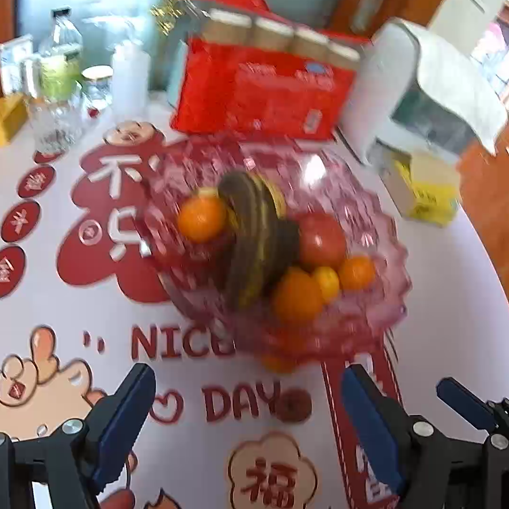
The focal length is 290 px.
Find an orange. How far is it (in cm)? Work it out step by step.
Pixel: (358, 271)
Opposite edges: (356, 255), (356, 290)
Apparent size = 290 - 255 = 35 px
Physical size ≈ 3.3 cm
Depth = focal length · physical size / apparent size = 290 · 3.3 / 35 = 27.3 cm
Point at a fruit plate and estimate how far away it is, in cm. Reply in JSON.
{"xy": [316, 181], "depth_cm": 34.0}
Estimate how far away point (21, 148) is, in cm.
30.6
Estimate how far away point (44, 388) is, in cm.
19.7
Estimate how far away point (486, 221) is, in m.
1.386
